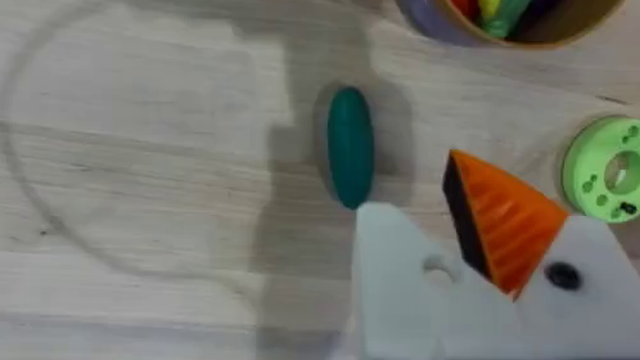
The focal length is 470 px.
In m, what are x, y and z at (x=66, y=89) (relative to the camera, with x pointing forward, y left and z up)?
(0.327, 0.175, 0.063)

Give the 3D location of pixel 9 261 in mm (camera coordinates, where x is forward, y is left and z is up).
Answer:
(338, 218, -57)

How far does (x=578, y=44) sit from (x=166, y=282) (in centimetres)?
38.0

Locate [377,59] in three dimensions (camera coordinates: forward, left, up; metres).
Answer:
(0.356, -0.044, 0.092)

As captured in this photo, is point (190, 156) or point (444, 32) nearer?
point (444, 32)

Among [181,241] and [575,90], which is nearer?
[181,241]

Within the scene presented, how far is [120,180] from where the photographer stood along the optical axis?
341mm

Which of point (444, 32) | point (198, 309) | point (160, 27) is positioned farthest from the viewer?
point (198, 309)

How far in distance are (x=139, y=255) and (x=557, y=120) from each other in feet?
1.147

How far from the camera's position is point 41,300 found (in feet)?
1.131

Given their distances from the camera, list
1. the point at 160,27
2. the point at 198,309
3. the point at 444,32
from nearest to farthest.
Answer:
1. the point at 444,32
2. the point at 160,27
3. the point at 198,309

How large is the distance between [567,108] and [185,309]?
1.142 feet

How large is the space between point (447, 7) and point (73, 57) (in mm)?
251

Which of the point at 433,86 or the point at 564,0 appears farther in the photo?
the point at 433,86

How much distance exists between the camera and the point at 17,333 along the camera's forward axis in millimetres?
345

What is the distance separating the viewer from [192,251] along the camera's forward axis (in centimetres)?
35.6

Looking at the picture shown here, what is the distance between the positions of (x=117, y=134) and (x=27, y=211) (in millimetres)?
82

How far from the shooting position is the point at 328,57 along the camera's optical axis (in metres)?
0.351

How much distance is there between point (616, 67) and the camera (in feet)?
1.267

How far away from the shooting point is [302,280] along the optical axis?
1.222 ft

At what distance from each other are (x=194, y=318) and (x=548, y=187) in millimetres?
308

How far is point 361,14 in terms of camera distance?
1.148 feet

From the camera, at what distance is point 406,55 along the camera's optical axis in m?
0.359
